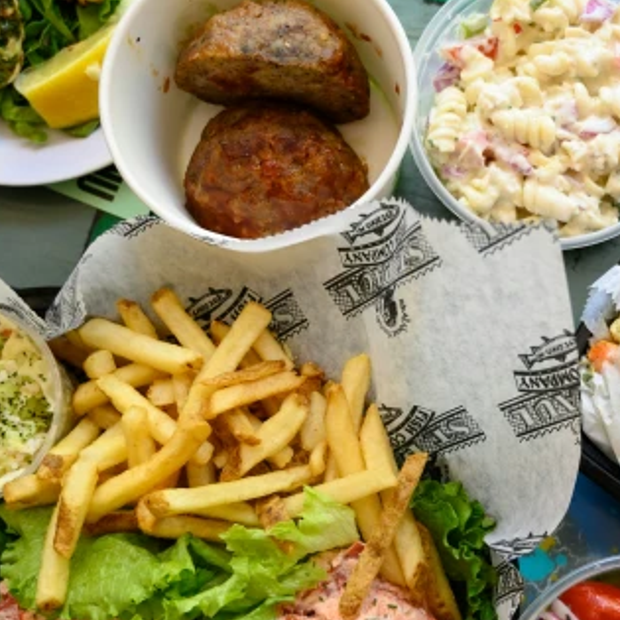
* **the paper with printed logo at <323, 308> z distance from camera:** 522mm
